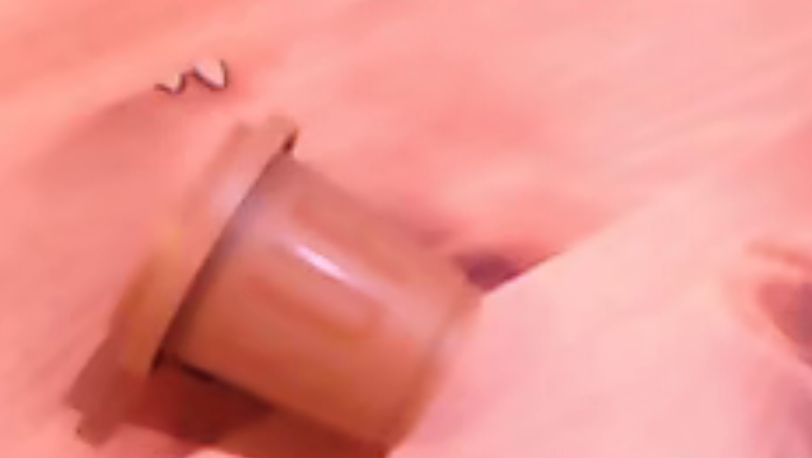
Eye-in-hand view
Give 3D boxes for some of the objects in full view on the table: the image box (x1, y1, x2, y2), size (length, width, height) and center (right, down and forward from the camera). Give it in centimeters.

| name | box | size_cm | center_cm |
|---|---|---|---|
| small brown plastic pot | [116, 119, 480, 444] | [2.9, 2.5, 2.9] | [-1.0, 1.1, 16.5] |

